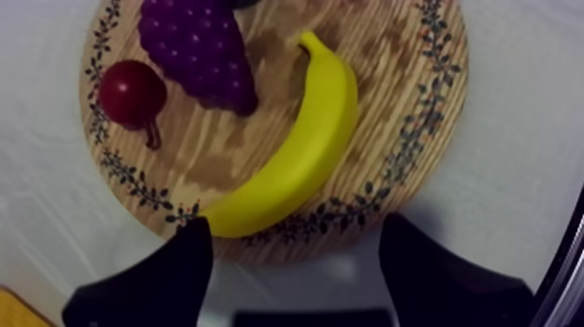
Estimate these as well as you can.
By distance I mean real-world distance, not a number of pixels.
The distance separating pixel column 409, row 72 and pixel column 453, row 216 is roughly 11.0cm.
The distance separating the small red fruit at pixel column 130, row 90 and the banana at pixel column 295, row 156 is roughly 13.0cm.
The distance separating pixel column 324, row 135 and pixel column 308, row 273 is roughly 10.5cm.
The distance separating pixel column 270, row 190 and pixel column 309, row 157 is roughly 3.1cm.
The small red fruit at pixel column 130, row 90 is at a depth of 22.1cm.
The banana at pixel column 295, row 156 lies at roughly 20.4cm from the camera.
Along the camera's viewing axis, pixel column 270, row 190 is 20.4cm out.
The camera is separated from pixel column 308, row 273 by 24.0cm.
